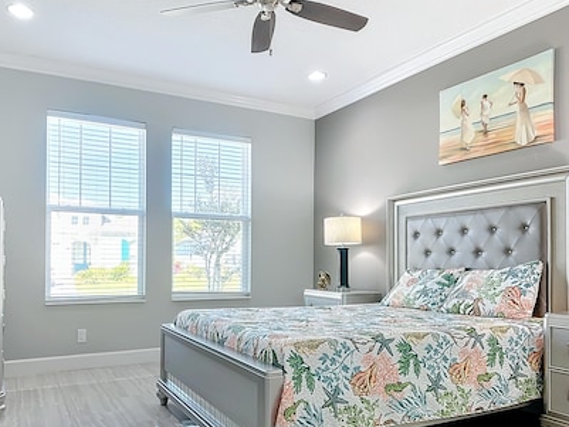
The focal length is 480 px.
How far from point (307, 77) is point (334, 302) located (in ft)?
7.17

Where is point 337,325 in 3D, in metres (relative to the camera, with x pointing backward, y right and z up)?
(-2.66, 0.29, -0.63)

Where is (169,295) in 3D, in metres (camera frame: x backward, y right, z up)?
(-4.77, -1.17, -0.84)

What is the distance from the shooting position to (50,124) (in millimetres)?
4400

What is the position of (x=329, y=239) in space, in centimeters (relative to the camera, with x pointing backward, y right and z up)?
(-483, 44, -26)

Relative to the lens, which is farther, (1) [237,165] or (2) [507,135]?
(1) [237,165]

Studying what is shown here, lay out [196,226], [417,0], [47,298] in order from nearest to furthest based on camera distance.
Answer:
[417,0] → [47,298] → [196,226]

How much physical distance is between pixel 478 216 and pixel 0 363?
3487 millimetres

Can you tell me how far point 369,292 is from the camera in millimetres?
4636

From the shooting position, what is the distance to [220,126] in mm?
5246

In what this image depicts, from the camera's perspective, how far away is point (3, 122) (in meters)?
4.17

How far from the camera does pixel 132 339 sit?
179 inches

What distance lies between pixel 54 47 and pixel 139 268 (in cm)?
209

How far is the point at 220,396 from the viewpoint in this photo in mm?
2383

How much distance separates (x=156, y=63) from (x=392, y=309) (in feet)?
9.70

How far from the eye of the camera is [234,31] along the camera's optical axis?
384 cm

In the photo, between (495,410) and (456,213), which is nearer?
(495,410)

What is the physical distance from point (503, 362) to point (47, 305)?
3668mm

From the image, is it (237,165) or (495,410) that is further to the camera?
(237,165)

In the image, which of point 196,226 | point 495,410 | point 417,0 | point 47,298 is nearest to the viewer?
point 495,410

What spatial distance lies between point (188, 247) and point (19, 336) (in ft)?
5.88

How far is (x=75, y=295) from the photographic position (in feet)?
14.2

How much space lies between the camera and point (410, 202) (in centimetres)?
435
